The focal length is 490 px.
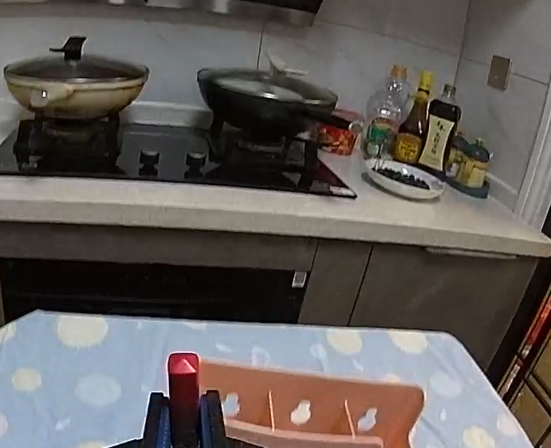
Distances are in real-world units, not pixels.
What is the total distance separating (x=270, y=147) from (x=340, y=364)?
639 mm

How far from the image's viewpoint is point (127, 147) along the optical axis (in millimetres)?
1060

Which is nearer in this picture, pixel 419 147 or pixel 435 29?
pixel 419 147

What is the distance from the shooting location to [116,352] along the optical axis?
1.738ft

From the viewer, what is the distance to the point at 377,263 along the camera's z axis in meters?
0.993

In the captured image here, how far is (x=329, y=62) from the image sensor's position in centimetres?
138.8

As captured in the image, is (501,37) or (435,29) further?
(435,29)

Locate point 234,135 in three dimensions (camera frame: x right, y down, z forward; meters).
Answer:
(-0.088, -0.202, 1.101)

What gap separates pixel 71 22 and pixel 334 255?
900mm

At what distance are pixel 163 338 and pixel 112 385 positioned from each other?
9.8 centimetres

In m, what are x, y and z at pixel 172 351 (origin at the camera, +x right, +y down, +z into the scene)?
(-0.122, 0.153, 0.569)

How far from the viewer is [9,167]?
837 mm

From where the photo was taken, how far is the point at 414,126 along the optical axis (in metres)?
1.312

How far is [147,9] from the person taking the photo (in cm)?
119.2

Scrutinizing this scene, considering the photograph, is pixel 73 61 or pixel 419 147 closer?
pixel 73 61

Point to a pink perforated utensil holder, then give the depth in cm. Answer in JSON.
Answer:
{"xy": [323, 439], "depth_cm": 30.5}

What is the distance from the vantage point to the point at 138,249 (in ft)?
2.776

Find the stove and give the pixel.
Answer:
(167, 156)

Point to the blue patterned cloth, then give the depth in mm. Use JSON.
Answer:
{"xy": [56, 399], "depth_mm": 445}

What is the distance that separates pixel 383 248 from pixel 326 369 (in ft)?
1.437
